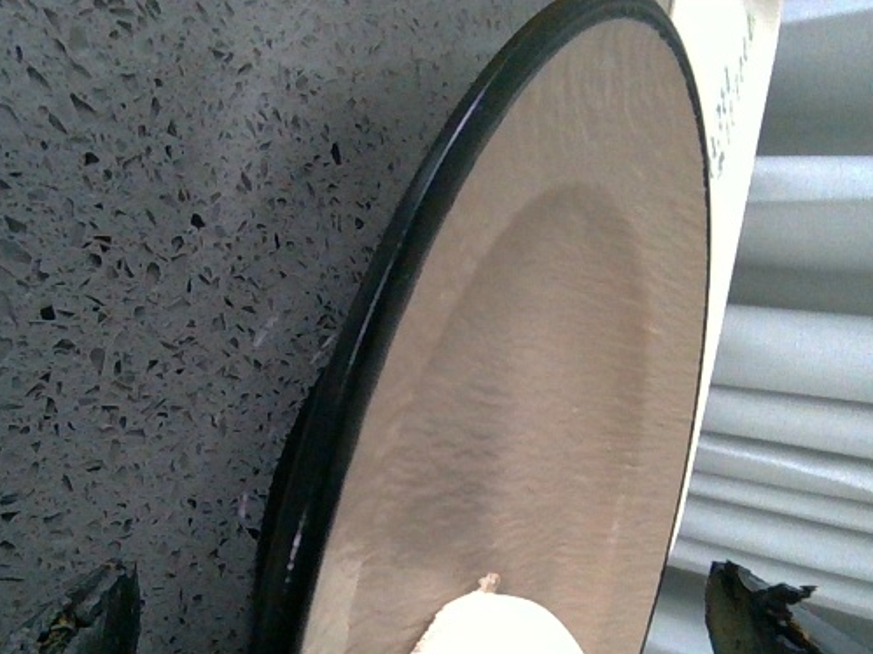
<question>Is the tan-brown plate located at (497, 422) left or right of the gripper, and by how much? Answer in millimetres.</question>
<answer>Should be 26 millimetres right.</answer>
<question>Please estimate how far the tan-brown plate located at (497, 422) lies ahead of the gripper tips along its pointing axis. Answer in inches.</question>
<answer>2.7 inches from the fingertips.</answer>
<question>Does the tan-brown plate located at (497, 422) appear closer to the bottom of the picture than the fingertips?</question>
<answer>No.</answer>
